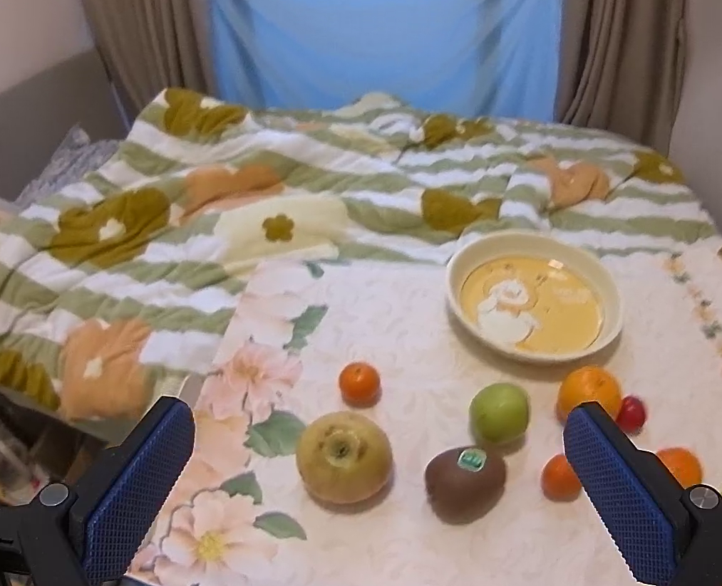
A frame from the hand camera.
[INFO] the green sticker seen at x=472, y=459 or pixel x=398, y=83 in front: the green sticker seen at x=472, y=459
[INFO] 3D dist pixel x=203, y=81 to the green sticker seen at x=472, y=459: 1.586 metres
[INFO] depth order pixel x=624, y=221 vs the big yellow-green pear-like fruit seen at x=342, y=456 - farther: pixel x=624, y=221
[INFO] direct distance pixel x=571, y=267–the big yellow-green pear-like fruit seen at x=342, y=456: 0.361 metres
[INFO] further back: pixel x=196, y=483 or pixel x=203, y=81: pixel x=203, y=81
